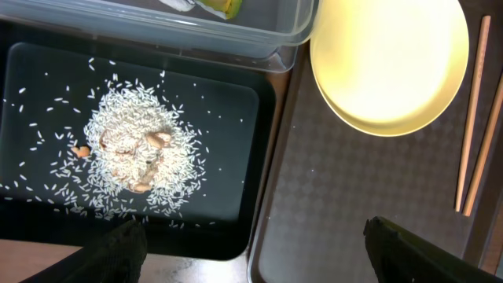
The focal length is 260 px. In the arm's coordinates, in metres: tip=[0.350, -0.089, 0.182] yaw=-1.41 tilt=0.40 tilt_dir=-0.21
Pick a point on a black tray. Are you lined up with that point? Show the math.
Black tray: at (39, 51)
Spot straight below the gripper: (226, 158)
Offset right in the picture: about -0.180 m
Offset up in the picture: about 0.107 m
Picture right, in the arm's axes = (cos(yaw), sin(yaw)) = (cos(-1.41), sin(-1.41)) = (0.160, -0.987)
Picture up, in the arm's axes = (-sin(yaw), cos(yaw)) = (0.987, 0.160)
Move = offset right * picture right + offset up * picture up = -0.180 * (0.160, -0.987) + 0.107 * (0.987, 0.160) = (0.077, 0.195) m
Goal = tip + move = (0.350, -0.089) + (0.077, 0.195) = (0.427, 0.106) m
Distance to move = sqrt(0.077^2 + 0.195^2) = 0.210 m
Lined up (within 0.02 m)? 0.210 >= 0.02, so no
